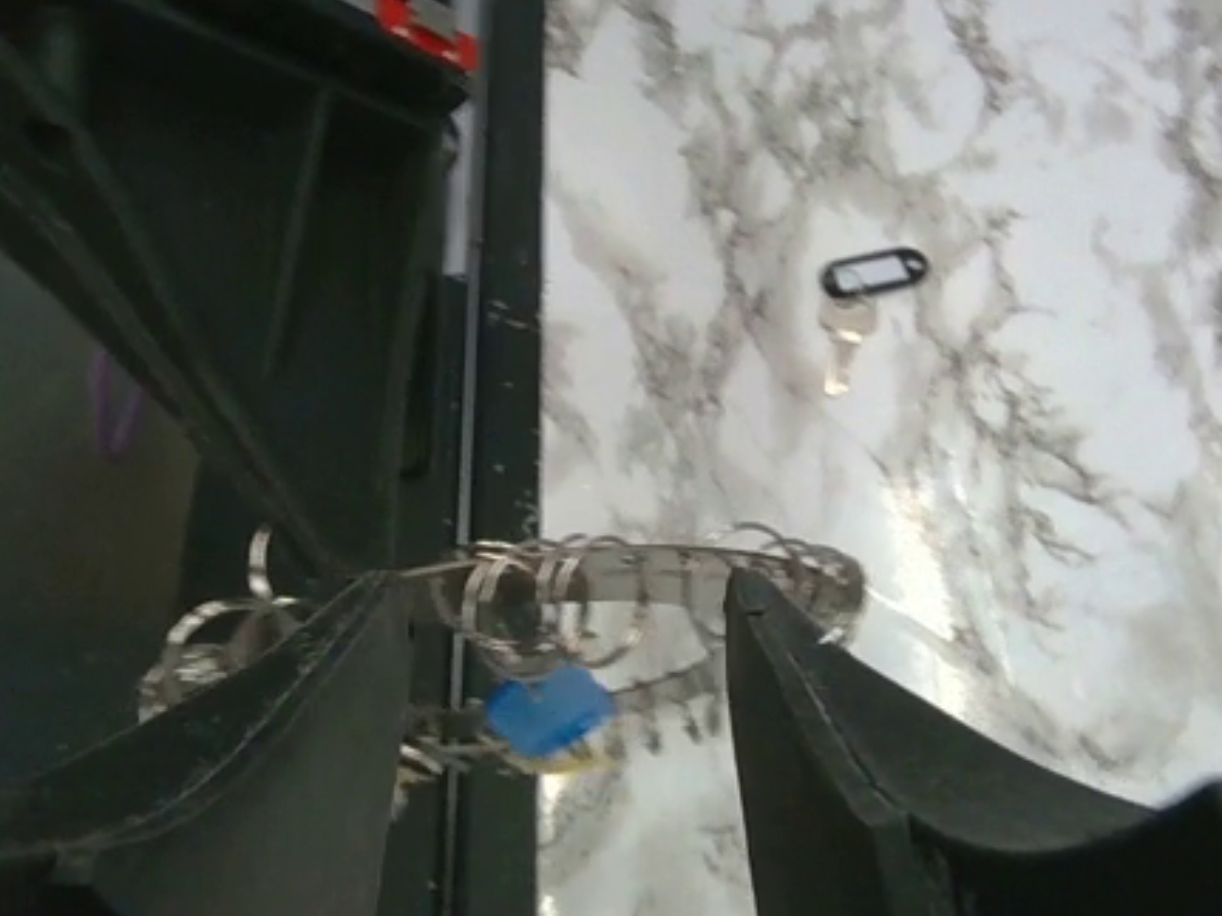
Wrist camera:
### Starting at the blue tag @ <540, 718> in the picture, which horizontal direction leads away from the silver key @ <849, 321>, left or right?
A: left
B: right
A

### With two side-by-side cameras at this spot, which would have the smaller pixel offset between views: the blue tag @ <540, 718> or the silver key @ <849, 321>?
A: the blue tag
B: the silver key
B

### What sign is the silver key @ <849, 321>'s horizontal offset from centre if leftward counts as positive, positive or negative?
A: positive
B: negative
B

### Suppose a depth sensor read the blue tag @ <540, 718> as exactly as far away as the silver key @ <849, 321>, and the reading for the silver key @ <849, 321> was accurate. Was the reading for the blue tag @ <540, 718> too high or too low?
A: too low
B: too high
B

